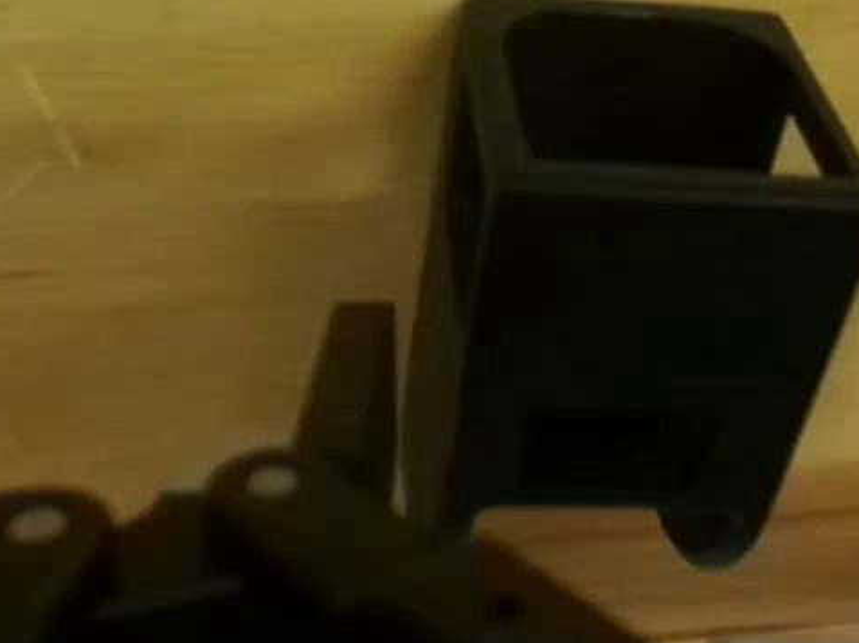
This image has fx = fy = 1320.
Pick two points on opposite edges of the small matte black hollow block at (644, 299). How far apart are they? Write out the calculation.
True size ≈ 6.6 cm
Edges: (616, 505), (686, 7)
Size in pixels = √((686 - 616)² + (505 - 7)²) = 503 px
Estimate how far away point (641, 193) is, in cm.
14.3
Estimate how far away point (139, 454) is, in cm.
21.8
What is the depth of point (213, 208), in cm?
19.1
